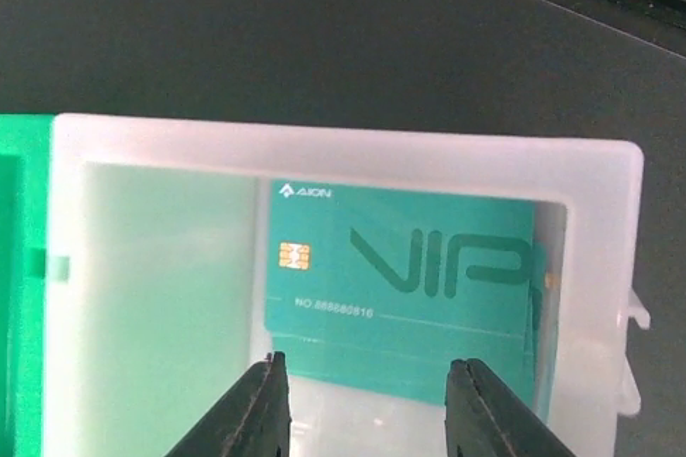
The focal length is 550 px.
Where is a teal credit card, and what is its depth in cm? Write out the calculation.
Position in the image: (393, 285)
Endpoints: (266, 284), (532, 306)
Size in pixels = √((532 − 266)² + (306 − 284)²) = 267 px
Physical size ≈ 8.6 cm
Depth = focal length × physical size / size in pixels = 550 × 8.6 / 267 = 17.7 cm
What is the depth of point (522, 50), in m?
0.163
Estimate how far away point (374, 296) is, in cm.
17.7
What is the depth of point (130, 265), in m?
0.133
